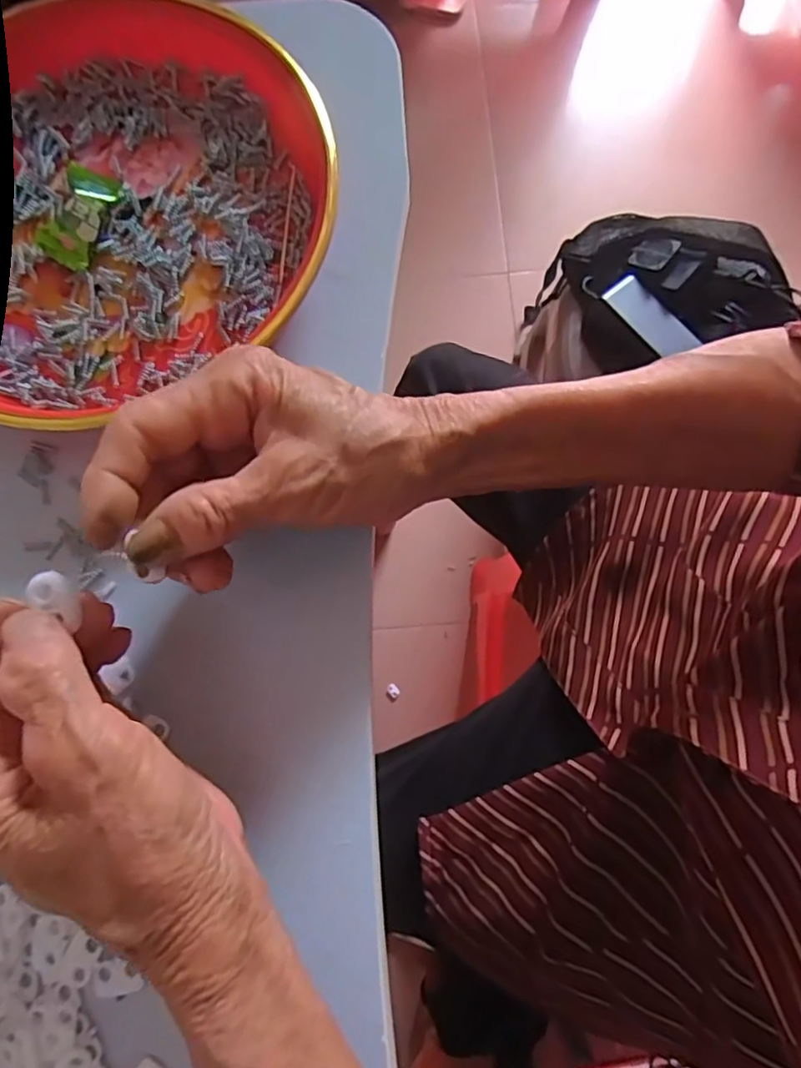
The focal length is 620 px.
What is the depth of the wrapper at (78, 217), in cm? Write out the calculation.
Edges: (97, 173), (56, 263)
True span ≈ 4.6 cm
Span in the image = √((97 - 56)² + (263 - 173)²) = 99 px
Depth = focal length × true span / span in the image = 620 × 4.6 / 99 = 28.8 cm
